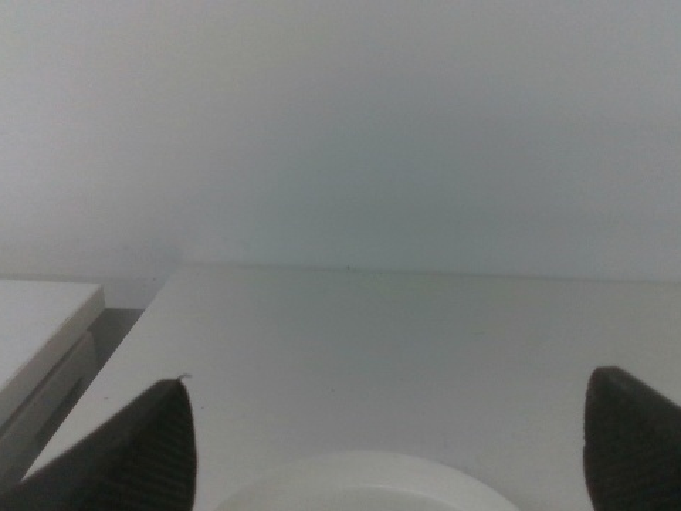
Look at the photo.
Determine whether the surface at <371, 304> or the surface at <667, 403> is closer to the camera.
the surface at <667, 403>
